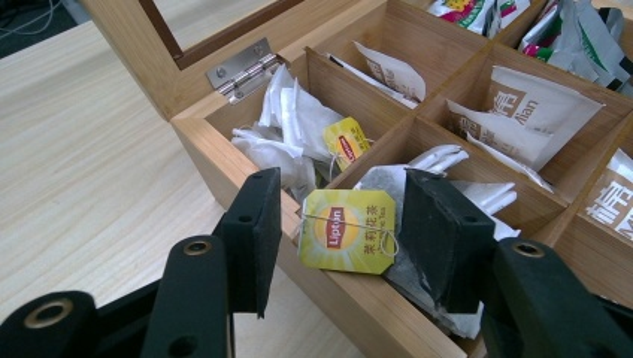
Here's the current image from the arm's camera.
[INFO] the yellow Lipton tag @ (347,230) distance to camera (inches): 4.3
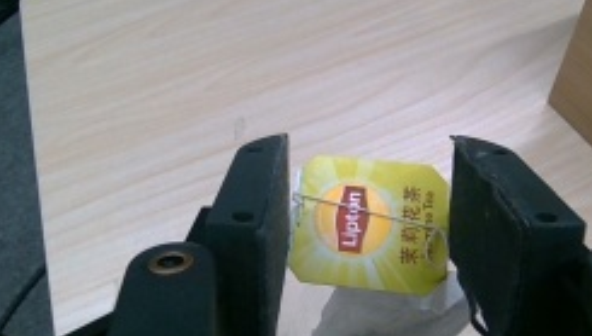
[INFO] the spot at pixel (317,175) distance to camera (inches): 4.4
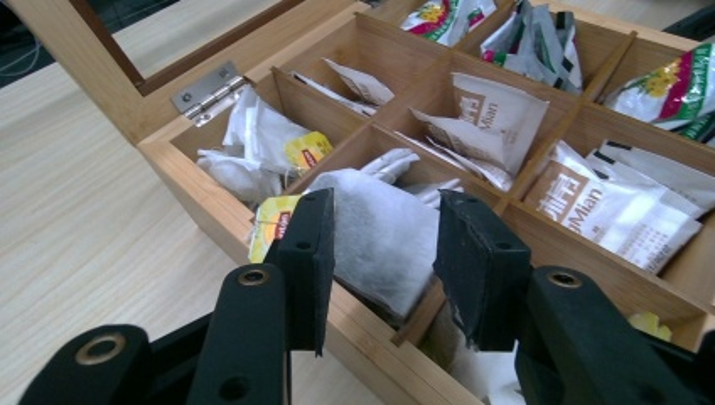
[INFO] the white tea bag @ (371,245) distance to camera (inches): 5.0
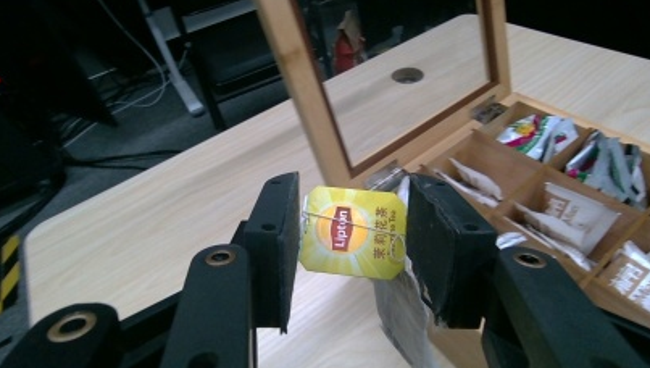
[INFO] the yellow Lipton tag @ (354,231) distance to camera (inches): 4.2
